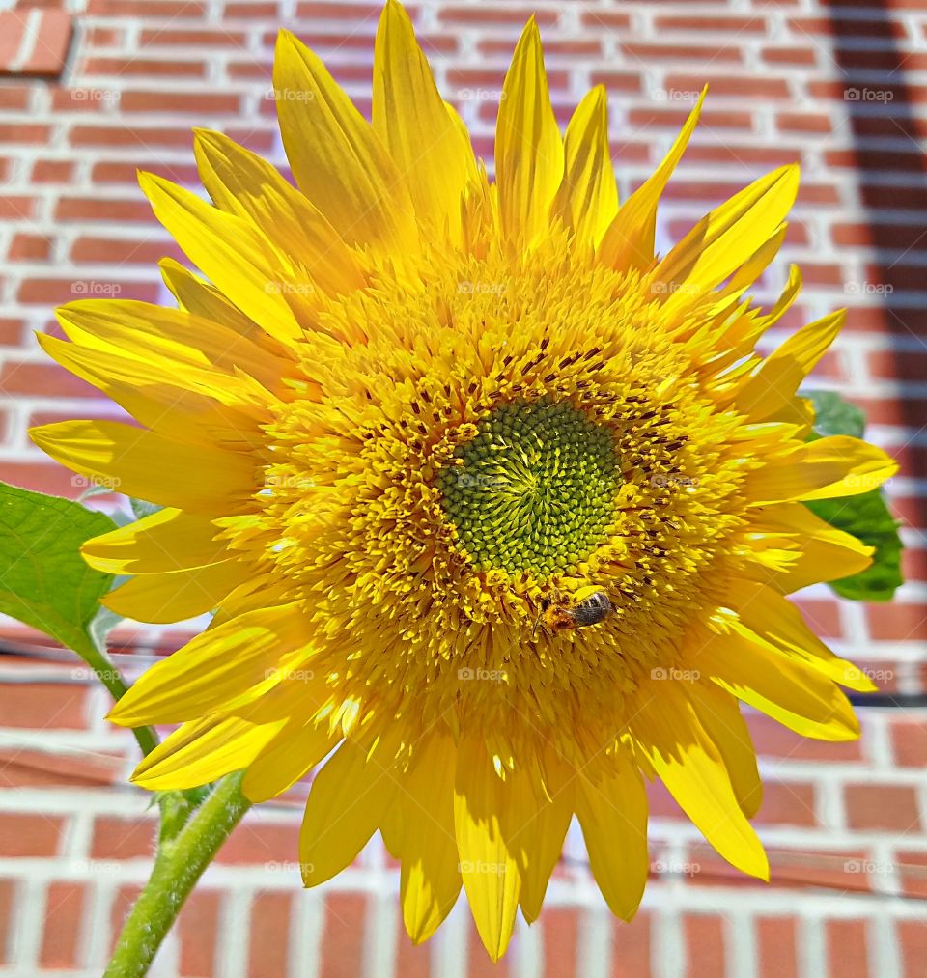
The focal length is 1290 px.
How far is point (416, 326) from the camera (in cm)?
22.0
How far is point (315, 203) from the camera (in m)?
0.222
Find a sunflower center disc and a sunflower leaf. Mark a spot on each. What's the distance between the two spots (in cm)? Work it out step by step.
Sunflower center disc: pixel (533, 488), depth ≈ 23.0 cm
Sunflower leaf: pixel (857, 510), depth ≈ 25.3 cm
Difference across the image ≈ 6.5 cm
Depth difference = 25.3 - 23.0 = 2.3 cm
Total distance = √(difference across the image² + depth difference²) = √(6.5² + 2.3²) = 6.9 cm
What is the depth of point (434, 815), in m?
0.229
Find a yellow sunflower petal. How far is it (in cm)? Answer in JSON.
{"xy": [527, 143], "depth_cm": 22.7}
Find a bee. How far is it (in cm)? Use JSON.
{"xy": [574, 609], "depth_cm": 22.2}
